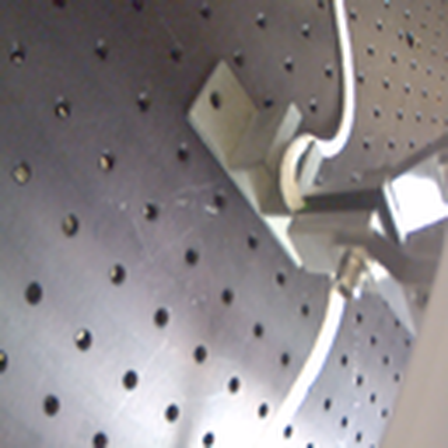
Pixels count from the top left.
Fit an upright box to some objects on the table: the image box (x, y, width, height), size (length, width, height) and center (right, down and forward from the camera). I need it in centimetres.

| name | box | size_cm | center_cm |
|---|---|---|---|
| metal bracket | [189, 63, 112, 203] | [8.3, 3.0, 2.8] | [2.3, -2.0, 17.1] |

